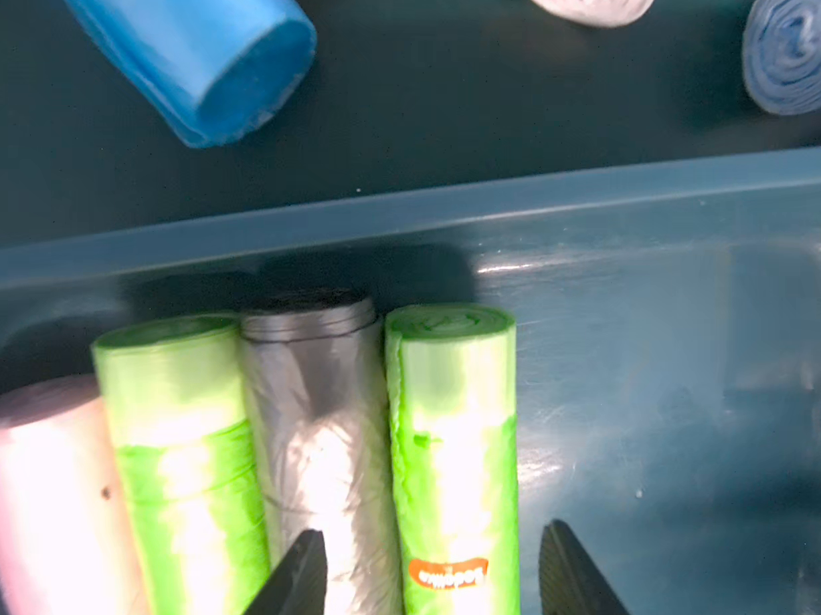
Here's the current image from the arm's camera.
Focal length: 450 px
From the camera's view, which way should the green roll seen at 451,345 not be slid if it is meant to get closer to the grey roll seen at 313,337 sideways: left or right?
right
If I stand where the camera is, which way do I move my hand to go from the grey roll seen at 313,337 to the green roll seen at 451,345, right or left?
right
